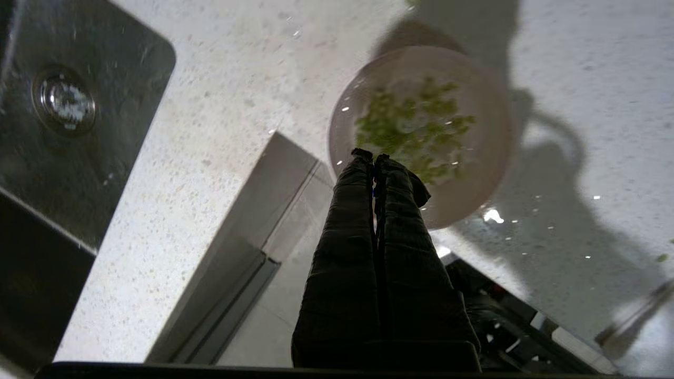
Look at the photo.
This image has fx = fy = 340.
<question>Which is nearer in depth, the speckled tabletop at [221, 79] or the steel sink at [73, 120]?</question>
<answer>The speckled tabletop.</answer>
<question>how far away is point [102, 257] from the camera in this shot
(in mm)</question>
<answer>362 millimeters.</answer>
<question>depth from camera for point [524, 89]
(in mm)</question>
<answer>241 millimeters.</answer>
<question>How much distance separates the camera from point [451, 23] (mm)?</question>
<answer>236 millimeters.</answer>
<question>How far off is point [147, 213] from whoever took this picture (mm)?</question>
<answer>334 millimeters.</answer>
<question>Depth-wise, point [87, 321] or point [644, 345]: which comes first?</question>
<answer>Point [644, 345].</answer>
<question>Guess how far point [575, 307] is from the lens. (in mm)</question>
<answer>286 millimeters.</answer>
